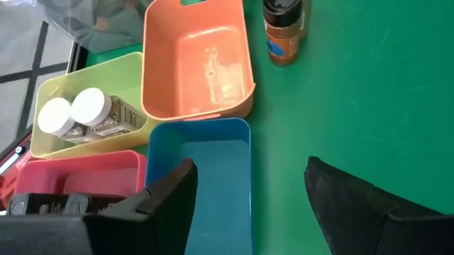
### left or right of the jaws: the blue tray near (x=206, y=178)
Left

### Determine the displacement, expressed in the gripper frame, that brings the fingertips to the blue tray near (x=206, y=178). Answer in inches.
Left 1.7 inches, then down 4.8 inches, then forward 7.4 inches

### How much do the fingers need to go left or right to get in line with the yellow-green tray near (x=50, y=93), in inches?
Left 11.9 inches

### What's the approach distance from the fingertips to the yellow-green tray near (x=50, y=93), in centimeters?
27.0 centimeters

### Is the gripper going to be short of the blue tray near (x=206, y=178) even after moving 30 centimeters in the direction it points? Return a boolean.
False

